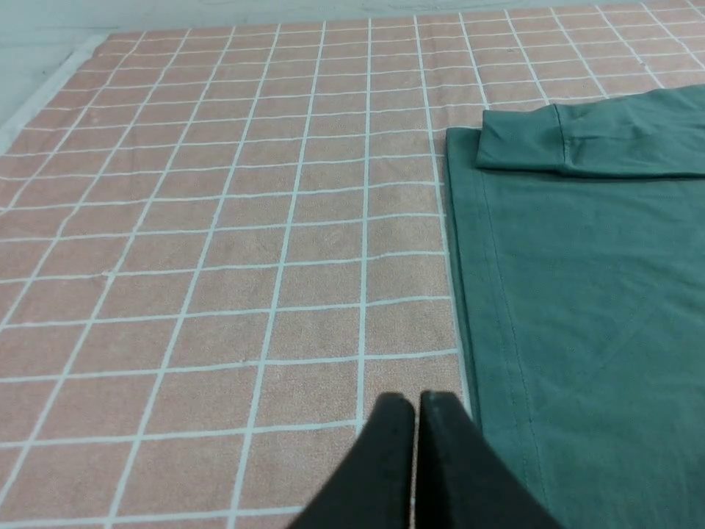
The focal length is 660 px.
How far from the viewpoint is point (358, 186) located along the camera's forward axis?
0.45m

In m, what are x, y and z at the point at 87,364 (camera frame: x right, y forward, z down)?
(-0.128, 0.334, 0.049)

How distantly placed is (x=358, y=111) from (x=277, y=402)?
0.31 metres

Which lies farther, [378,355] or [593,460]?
[378,355]

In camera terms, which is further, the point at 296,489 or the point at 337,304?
the point at 337,304

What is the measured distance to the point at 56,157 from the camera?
1.699 ft

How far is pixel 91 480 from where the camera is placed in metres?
0.28

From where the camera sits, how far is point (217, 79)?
618 millimetres

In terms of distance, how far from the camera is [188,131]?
53.7cm

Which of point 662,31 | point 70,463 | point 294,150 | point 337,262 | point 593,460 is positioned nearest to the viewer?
point 593,460

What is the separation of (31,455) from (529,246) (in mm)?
265

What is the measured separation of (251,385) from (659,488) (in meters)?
0.18

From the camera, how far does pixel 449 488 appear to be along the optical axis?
8.2 centimetres

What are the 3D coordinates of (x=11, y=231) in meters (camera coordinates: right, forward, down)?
(-0.215, 0.440, -0.021)

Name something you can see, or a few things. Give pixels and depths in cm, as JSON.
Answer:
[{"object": "hem", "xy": [496, 294], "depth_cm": 34.2}]

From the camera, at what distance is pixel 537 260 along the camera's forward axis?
36.1 cm

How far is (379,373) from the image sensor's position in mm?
308

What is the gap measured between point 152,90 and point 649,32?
467 mm
